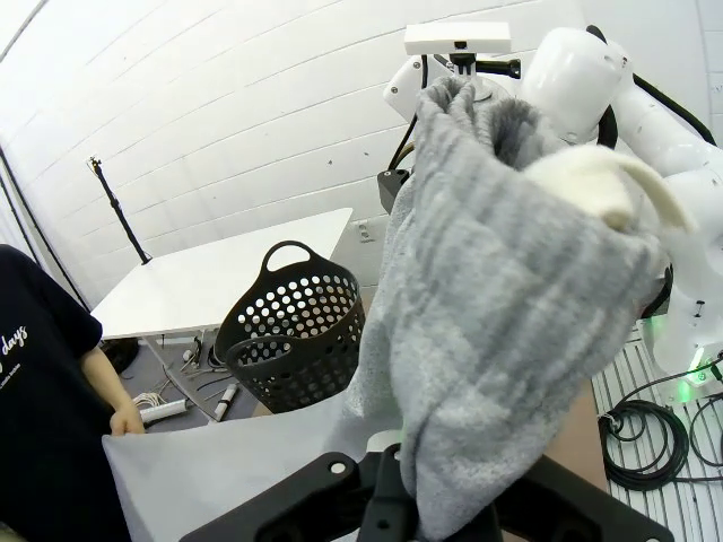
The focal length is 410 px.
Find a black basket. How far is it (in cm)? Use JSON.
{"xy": [305, 298], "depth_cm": 72.4}
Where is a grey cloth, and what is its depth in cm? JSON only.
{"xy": [503, 305], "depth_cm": 6.4}
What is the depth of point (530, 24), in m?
1.277
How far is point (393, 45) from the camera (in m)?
1.400
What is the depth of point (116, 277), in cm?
252.0
